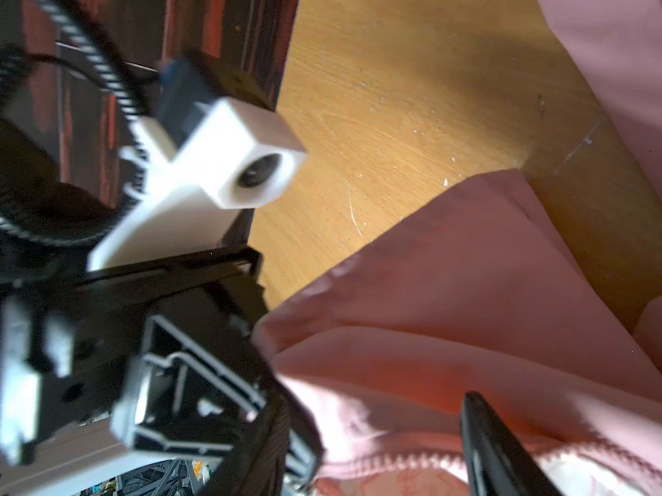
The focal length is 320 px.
Measured along the approach axis, the fingertips are short of the thin pale scratch near x=588, y=137 by 159mm.
The end effector points straight at the thin pale scratch near x=588, y=137 after shifting 153mm to the right and 44mm up.
